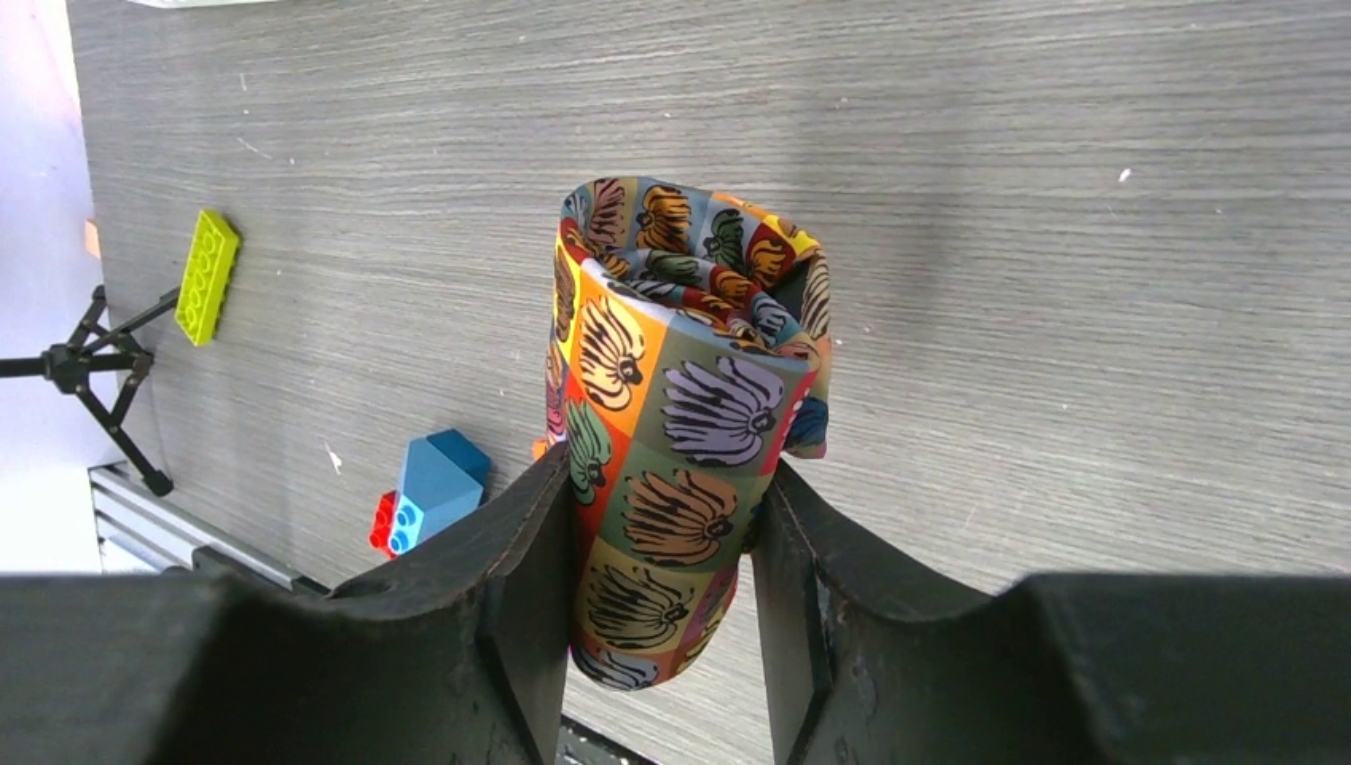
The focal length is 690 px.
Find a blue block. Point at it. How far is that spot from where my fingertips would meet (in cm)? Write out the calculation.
Where the fingertips would meet: pixel (665, 463), depth ≈ 14.9 cm
Blue block: pixel (458, 447), depth ≈ 36.9 cm
Ahead = object depth - fingertip depth = 36.9 - 14.9 = 22.0 cm
Right of the fingertips ≈ -11.6 cm
Down from the fingertips ≈ 1.6 cm
Straight-line distance = √(ahead² + right² + down²) = √(22.0² + (-11.6)² + 1.6²) = 24.9 cm
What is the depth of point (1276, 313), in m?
0.193
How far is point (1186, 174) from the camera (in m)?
0.199
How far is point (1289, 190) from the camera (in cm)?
18.8
